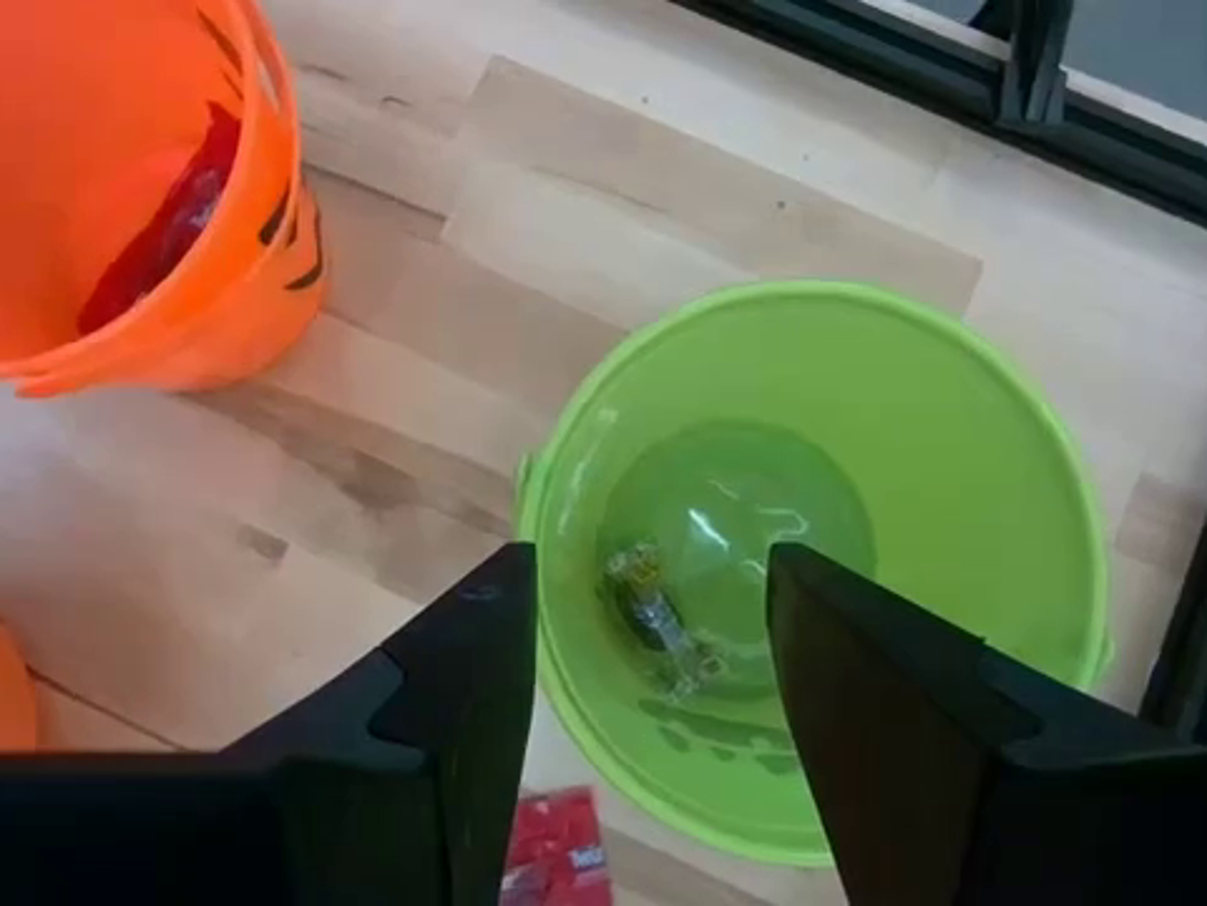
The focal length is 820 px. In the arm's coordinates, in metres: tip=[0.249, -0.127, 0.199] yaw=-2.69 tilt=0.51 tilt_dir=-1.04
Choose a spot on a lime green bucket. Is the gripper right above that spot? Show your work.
Lime green bucket: at (808, 416)
Where the gripper would land: (650, 580)
Gap right in the picture ≈ 0.055 m
Gap up in the picture ≈ 0.056 m
Picture right, in the arm's axes = (cos(yaw), sin(yaw)) = (cos(-2.69), sin(-2.69)) = (-0.900, -0.436)
Picture up, in the arm's axes = (-sin(yaw), cos(yaw)) = (0.436, -0.900)
Move = gap right × picture right + gap up × picture up = 0.055 × (-0.900, -0.436) + 0.056 × (0.436, -0.900) = (-0.025, -0.074) m
Goal = tip + move = (0.249, -0.127) + (-0.025, -0.074) = (0.224, -0.201) m
Length of the move = √((-0.025)² + (-0.074)²) = 0.078 m
Lined up (within 0.02 m)? 0.078 ≥ 0.02, so no
